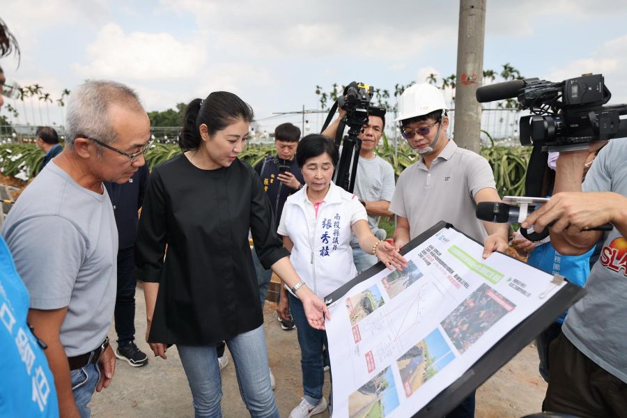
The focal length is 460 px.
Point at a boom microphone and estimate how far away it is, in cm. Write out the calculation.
Location: (499, 91)
Opposite edges: (475, 96), (524, 85)
Size in the image = sqrt((524 - 475)**2 + (96 - 85)**2) = 50 px
True size ~ 16.3 cm
Distance from the camera = focal length * true size / size in the image = 460 * 16.3 / 50 = 150.0 cm
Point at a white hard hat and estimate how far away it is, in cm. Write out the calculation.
Location: (420, 101)
Opposite edges: (398, 109), (443, 93)
Size in the image = sqrt((443 - 398)**2 + (109 - 93)**2) = 48 px
True size ~ 23.1 cm
Distance from the camera = focal length * true size / size in the image = 460 * 23.1 / 48 = 221.4 cm
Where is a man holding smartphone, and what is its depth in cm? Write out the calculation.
Location: (279, 188)
Opposite edges: (282, 327), (288, 122)
Size in the image = sqrt((288 - 282)**2 + (327 - 122)**2) = 205 px
True size ~ 159.4 cm
Distance from the camera = focal length * true size / size in the image = 460 * 159.4 / 205 = 357.7 cm
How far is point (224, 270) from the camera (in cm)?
190.4
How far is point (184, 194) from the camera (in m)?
1.843
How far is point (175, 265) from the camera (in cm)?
187.8
